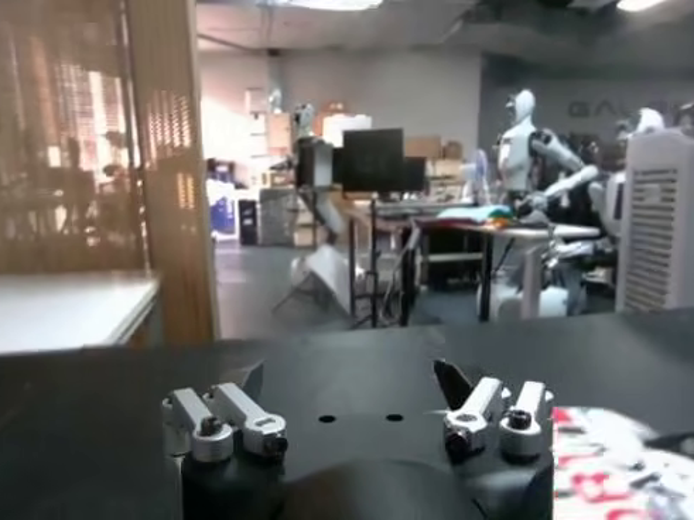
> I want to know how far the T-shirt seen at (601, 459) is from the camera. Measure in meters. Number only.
0.36
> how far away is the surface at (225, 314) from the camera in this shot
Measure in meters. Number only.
3.47
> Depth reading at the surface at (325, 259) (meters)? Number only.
3.52
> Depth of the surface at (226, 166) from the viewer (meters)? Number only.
6.64
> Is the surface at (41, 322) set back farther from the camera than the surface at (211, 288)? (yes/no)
No
